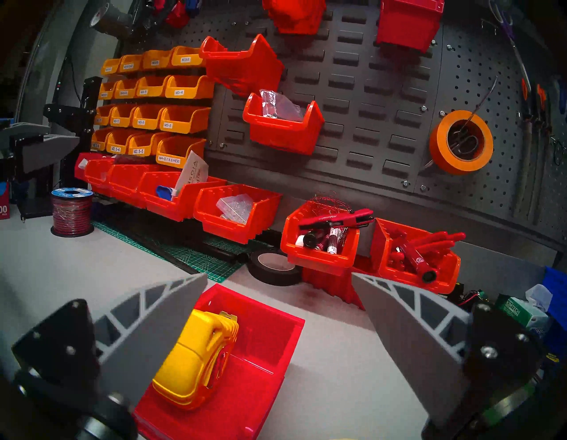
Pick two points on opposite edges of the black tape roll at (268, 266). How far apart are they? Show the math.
Physical span ≈ 10.9 cm
Edges: (247, 265), (301, 268)
Apparent span = sqrt((301 - 247)^2 + (268 - 265)^2) = 54 px
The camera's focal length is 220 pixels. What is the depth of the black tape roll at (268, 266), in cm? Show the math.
Depth = focal length * physical span / apparent span = 220 * 10.9 / 54 = 44.4 cm
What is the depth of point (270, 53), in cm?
35.9
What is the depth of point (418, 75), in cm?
36.9
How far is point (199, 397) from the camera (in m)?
0.142
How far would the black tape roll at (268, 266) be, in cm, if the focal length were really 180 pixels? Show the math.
Depth = focal length * physical span / apparent span = 180 * 10.9 / 54 = 36.3 cm
